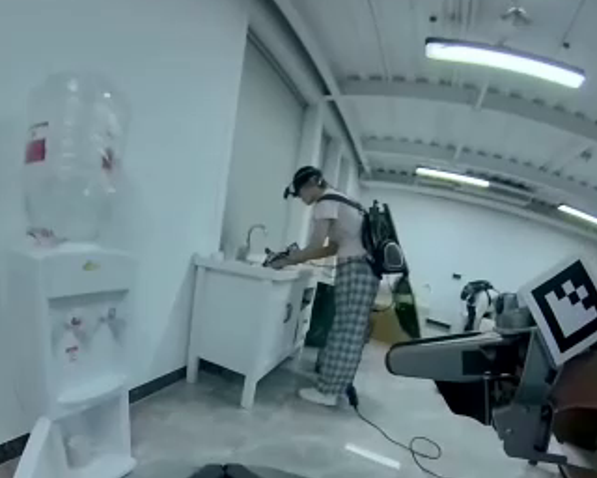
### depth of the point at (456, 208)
491 cm.

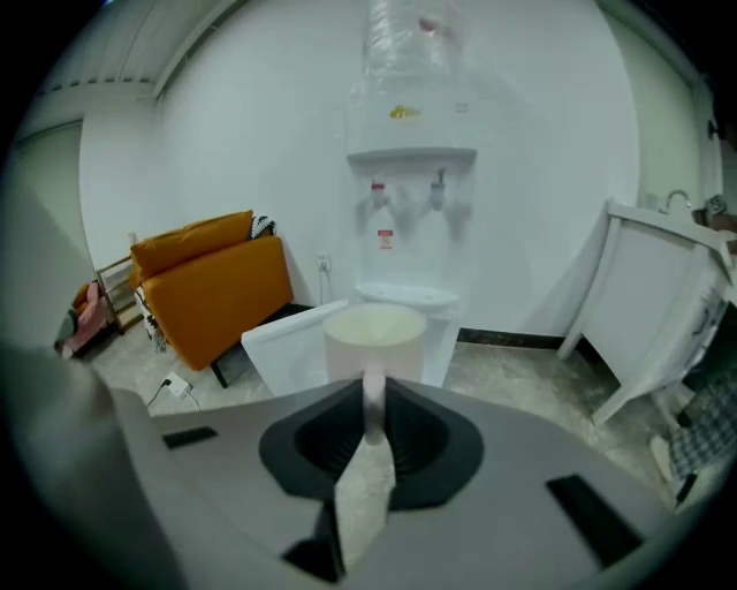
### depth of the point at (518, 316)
68 cm.

